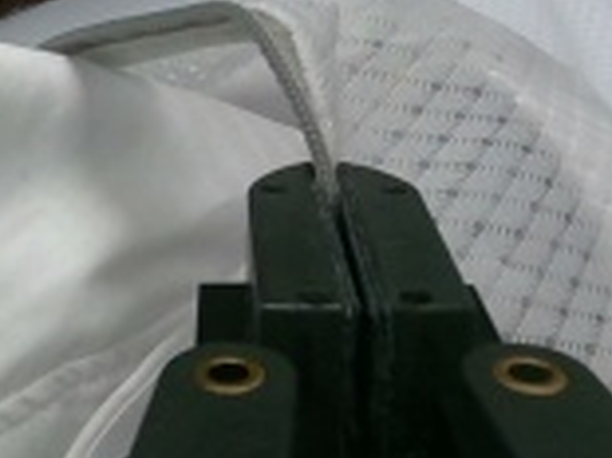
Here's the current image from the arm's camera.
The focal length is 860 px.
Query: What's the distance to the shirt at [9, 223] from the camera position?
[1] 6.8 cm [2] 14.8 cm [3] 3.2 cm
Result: [2] 14.8 cm
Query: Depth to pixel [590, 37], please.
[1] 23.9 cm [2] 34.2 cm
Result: [2] 34.2 cm
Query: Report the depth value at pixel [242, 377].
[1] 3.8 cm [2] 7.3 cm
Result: [2] 7.3 cm
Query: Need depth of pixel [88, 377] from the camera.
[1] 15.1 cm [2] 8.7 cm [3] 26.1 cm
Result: [1] 15.1 cm
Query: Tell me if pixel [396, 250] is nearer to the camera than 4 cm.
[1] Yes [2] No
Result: [2] No
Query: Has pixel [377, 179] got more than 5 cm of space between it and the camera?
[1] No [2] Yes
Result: [2] Yes
